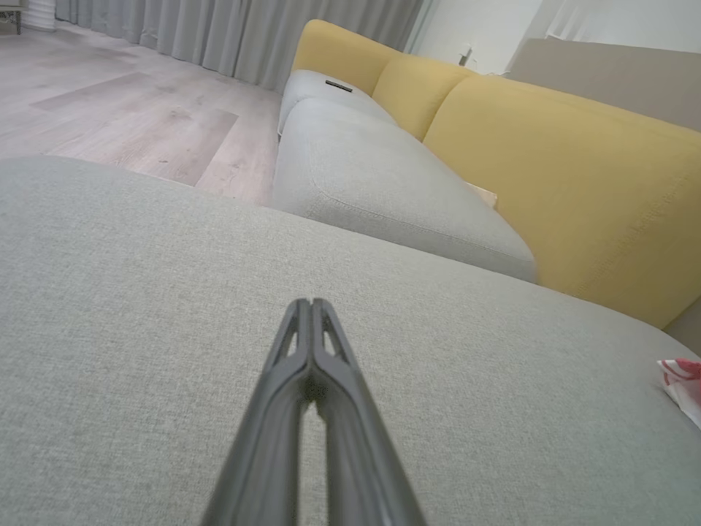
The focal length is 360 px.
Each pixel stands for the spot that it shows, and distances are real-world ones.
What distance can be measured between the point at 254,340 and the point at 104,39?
3719mm

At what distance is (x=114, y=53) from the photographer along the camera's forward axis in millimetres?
2458

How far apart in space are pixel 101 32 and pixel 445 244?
12.579ft

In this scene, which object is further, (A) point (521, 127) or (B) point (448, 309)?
(A) point (521, 127)

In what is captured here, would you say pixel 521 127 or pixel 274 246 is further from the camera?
pixel 521 127

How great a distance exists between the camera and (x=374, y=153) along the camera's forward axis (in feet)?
3.03

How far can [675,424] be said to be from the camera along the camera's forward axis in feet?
1.19

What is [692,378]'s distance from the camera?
0.39 metres

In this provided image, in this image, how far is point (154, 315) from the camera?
221mm

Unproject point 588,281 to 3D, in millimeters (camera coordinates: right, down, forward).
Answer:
(493, 40, 788)

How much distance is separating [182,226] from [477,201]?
2.691 feet

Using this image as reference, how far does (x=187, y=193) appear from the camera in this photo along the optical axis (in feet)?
1.30

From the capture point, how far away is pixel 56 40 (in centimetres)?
220.3

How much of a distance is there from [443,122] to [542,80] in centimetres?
43.4

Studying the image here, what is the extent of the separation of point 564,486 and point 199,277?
0.972ft

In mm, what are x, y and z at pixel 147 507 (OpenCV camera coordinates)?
(-89, 108, 141)

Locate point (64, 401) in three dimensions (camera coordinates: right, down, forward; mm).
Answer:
(-143, 70, 158)

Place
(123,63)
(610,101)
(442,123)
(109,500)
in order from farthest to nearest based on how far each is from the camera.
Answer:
(123,63) → (442,123) → (610,101) → (109,500)

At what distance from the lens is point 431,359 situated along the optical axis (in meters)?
0.29

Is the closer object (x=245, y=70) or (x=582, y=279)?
(x=582, y=279)

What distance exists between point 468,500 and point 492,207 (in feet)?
3.27

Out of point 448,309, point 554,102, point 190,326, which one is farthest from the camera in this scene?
point 554,102

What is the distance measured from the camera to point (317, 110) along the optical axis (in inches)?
50.05
